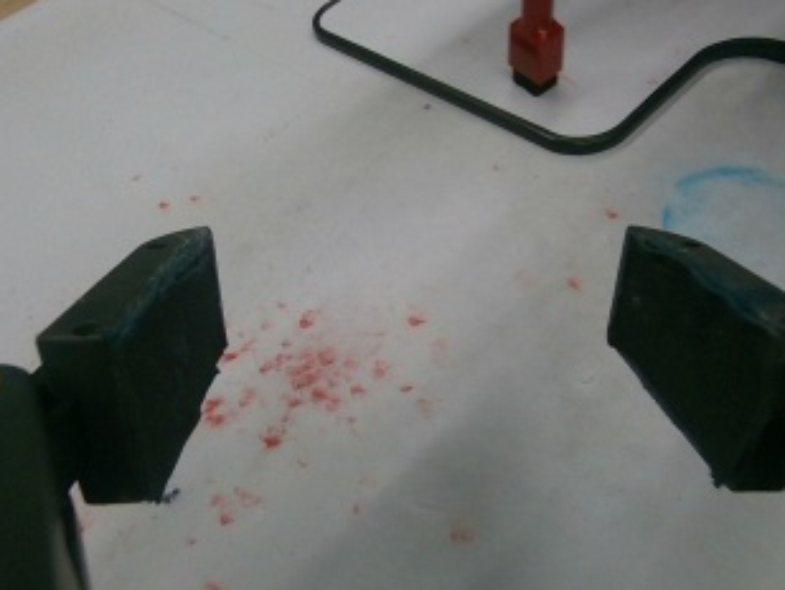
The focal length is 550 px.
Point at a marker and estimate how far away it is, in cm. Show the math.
Pixel: (534, 39)
Opposite edges: (509, 43), (562, 43)
Span in pixels = 562 - 509 = 53 px
Physical span: about 1.8 cm
Distance = focal length * physical span / span in pixels = 550 * 1.8 / 53 = 18.7 cm
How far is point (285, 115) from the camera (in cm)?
22.2
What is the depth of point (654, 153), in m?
0.177
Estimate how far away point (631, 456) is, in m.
0.125
